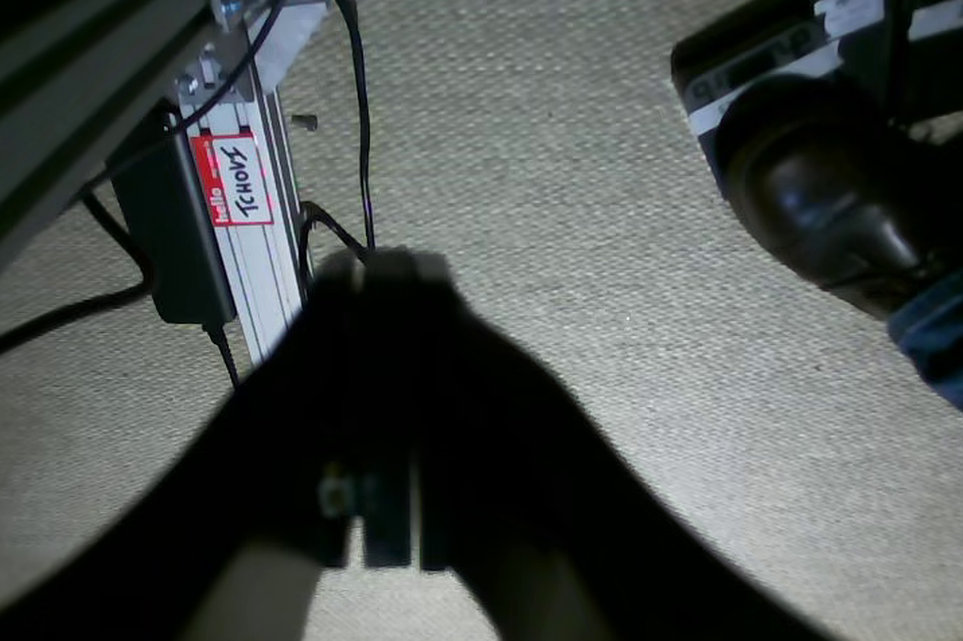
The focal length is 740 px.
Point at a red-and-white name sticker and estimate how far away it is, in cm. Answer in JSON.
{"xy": [230, 169], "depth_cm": 54.0}
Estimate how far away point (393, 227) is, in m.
0.626
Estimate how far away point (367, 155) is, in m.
0.584
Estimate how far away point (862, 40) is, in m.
0.493
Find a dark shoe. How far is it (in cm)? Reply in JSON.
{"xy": [827, 176], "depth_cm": 46.8}
